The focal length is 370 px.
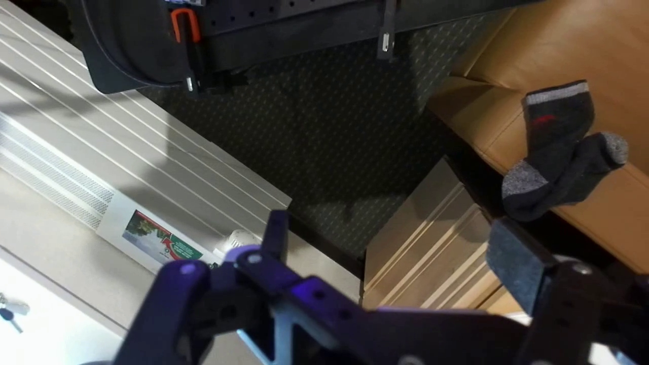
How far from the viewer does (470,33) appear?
1.119 metres

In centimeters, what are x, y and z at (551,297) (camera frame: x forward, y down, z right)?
(9.6, 2.9, 5.8)

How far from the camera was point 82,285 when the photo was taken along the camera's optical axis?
654mm

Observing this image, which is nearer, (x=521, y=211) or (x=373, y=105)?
(x=521, y=211)

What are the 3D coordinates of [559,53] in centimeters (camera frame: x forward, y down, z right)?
(71.7, -25.1, 45.0)

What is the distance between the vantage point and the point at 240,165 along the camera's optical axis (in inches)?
47.82

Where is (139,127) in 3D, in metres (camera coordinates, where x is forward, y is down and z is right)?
(1.004, -0.153, -0.503)

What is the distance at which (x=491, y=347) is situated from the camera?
0.086 metres

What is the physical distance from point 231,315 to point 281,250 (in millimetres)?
25

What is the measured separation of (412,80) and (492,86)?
52.8 centimetres

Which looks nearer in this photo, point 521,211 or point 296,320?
point 296,320

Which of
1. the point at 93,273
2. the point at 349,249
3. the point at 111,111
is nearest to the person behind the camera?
the point at 93,273

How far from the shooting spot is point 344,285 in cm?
123.2

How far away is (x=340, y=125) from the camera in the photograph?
1262 millimetres

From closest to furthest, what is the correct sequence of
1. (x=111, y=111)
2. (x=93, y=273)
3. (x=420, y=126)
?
(x=93, y=273), (x=111, y=111), (x=420, y=126)

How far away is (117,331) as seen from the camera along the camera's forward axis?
61.8 centimetres

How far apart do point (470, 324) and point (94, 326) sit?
2.290ft

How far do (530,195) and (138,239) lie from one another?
0.725 metres

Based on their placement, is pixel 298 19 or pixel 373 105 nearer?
pixel 298 19

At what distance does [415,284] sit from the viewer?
0.791m

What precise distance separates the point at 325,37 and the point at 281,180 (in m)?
0.929

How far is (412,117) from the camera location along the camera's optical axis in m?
1.217

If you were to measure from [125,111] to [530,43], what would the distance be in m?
1.007
